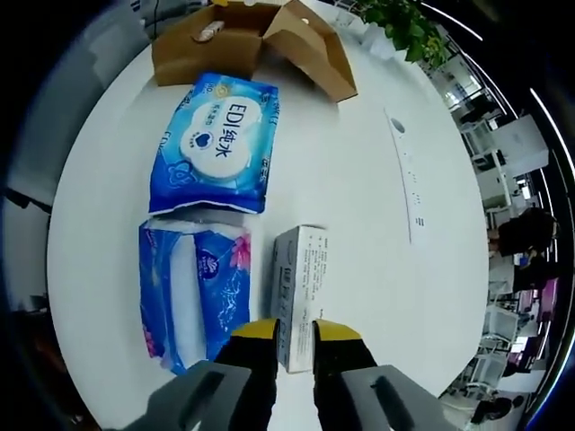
Prompt: Let me know the depth of the blue wipes pack at column 216, row 144. In metres, please.
Response: The camera is 0.153m from the blue wipes pack at column 216, row 144.

Prompt: How far is the blue wipes pack at column 216, row 144 to the small grey box at column 299, row 292 in metres?
Response: I'd say 0.149m.

Prompt: the camera and the small grey box at column 299, row 292 more than 0.3m apart? Reply YES or NO.
Response: NO.

Prompt: How far into the scene is the spot at pixel column 360, row 103, counting from the camera in metres?
Response: Around 0.290m.

Prompt: What distance is the spot at pixel column 260, row 260 from the camera at in metres?
Response: Approximately 0.186m.

Prompt: depth of the spot at pixel column 446, row 194
In metres, please.
Response: Maybe 0.346m.

Prompt: distance camera the spot at pixel column 393, row 185
In metres, please.
Response: I'd say 0.271m.

Prompt: distance the spot at pixel column 296, row 333 and the spot at pixel column 376, row 359
In metres, please.
Response: About 0.185m, straight-line.

